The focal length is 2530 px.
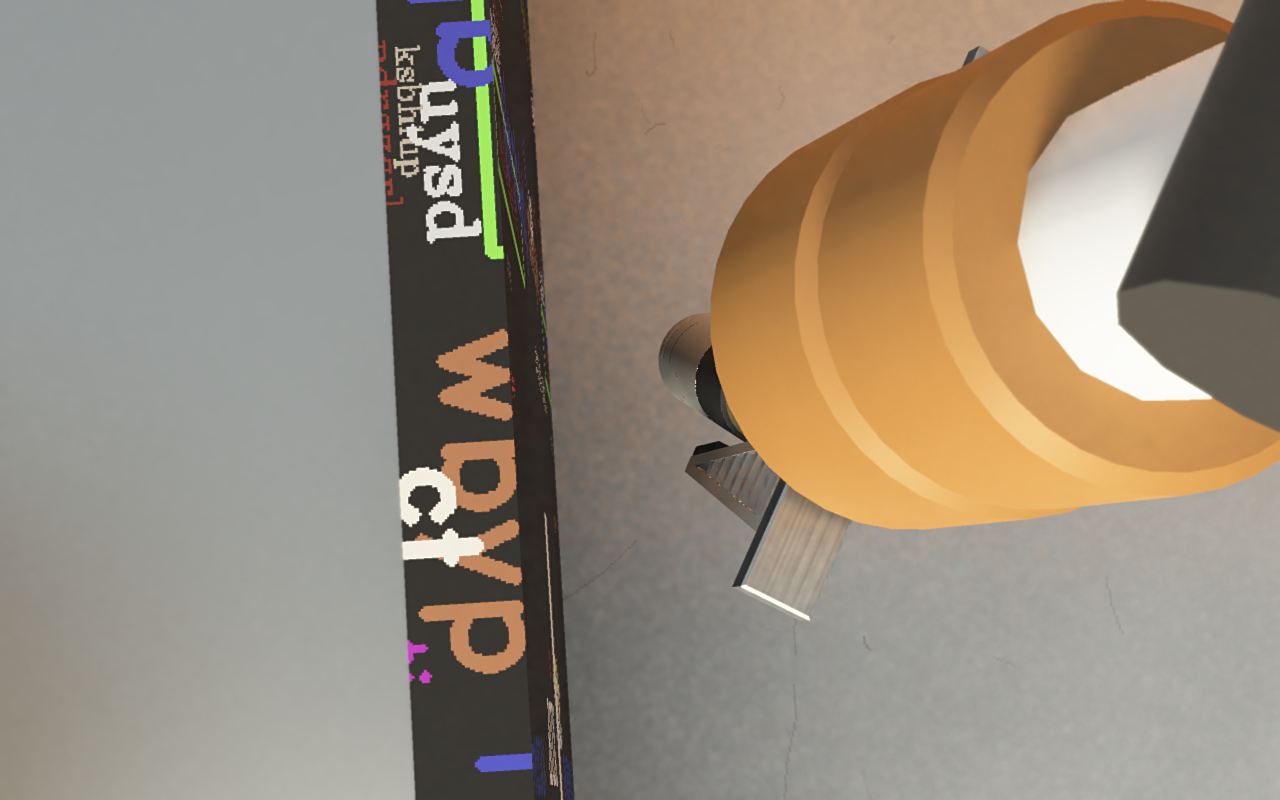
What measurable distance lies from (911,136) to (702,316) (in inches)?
8.02

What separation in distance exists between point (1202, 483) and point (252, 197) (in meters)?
1.33

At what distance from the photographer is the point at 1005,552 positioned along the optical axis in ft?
2.29

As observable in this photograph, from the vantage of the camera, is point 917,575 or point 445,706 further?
point 917,575

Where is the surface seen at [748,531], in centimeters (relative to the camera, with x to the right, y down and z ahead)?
(3.0, 3.6, 69.8)

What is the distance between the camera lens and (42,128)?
1.63 metres

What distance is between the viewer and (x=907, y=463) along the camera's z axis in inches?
14.91

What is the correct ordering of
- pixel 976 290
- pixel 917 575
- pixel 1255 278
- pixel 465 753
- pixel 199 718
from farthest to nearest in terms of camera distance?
pixel 199 718
pixel 917 575
pixel 465 753
pixel 976 290
pixel 1255 278

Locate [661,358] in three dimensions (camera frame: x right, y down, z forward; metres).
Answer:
(0.005, -0.009, 0.557)

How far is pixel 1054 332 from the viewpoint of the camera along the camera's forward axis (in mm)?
337

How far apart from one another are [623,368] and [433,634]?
0.923ft

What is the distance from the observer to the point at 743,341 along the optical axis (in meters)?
0.41

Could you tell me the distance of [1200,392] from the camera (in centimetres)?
33.1

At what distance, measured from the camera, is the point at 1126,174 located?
0.31 metres

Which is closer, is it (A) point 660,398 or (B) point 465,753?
(B) point 465,753

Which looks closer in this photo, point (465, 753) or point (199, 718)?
point (465, 753)

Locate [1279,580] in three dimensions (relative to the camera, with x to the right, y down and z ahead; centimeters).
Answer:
(17.6, 5.0, 69.6)

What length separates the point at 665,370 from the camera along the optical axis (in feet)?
1.81

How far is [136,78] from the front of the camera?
163.5cm

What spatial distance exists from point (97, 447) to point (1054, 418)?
1321 mm

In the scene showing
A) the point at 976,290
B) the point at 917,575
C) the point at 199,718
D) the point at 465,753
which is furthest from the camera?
the point at 199,718

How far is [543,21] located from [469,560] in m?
0.32

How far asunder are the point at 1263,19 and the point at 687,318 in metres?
0.29
